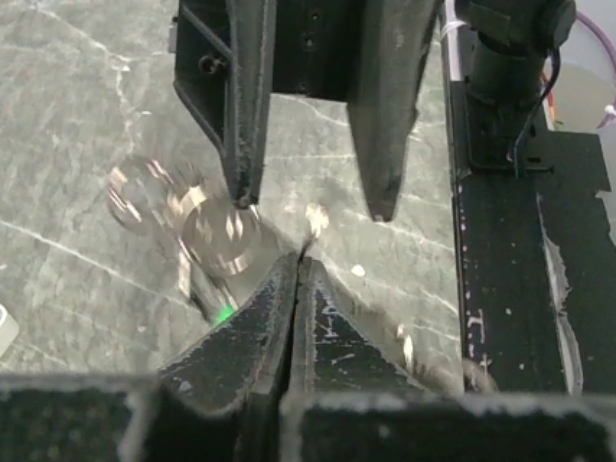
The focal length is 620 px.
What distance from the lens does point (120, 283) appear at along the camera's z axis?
0.472m

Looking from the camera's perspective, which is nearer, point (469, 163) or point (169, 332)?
point (169, 332)

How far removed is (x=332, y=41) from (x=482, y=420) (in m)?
0.174

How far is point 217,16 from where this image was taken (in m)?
0.178

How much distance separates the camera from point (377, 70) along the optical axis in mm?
158

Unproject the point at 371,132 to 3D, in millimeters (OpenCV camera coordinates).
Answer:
(17, -26, 160)

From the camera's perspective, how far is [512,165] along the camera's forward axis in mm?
504

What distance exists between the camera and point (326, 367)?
0.084 meters

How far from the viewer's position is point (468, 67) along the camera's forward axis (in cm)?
58.2

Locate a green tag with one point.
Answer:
(224,312)

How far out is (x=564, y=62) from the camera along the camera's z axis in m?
0.589

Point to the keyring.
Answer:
(212, 233)

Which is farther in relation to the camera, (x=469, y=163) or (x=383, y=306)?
(x=469, y=163)

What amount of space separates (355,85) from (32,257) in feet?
1.257

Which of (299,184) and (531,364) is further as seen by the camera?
(299,184)

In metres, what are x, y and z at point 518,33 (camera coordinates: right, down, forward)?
(0.158, -0.148, 0.455)

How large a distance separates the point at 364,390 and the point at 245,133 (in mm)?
71

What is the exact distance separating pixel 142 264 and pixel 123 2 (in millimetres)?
369

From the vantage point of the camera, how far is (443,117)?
1.832 feet
